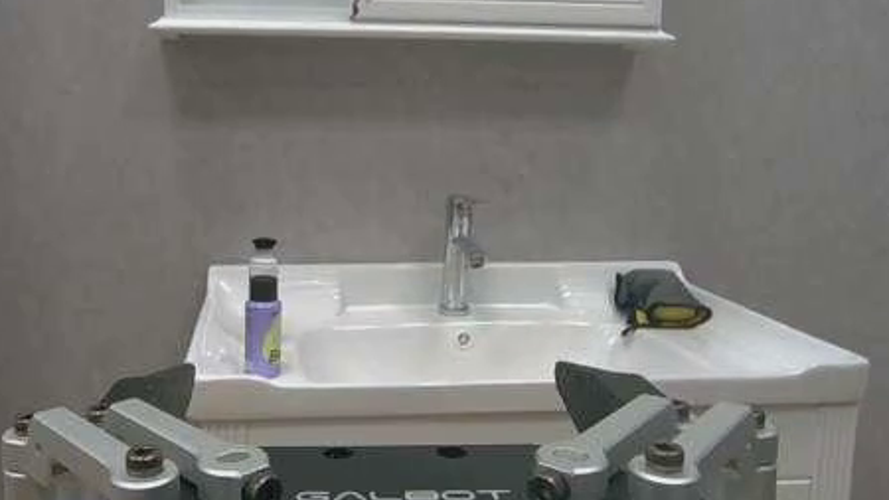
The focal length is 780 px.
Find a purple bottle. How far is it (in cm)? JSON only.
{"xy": [261, 319], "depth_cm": 93.4}
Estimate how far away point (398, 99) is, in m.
1.28
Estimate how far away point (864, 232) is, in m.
1.39
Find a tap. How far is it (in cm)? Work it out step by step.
Pixel: (463, 253)
Edge pixels: (459, 314), (468, 198)
Apparent size = sqrt((468 - 459)^2 + (314 - 198)^2) = 116 px
Physical size ≈ 19.3 cm
Distance = focal length * physical size / apparent size = 780 * 19.3 / 116 = 129.8 cm
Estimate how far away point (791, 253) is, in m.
1.38
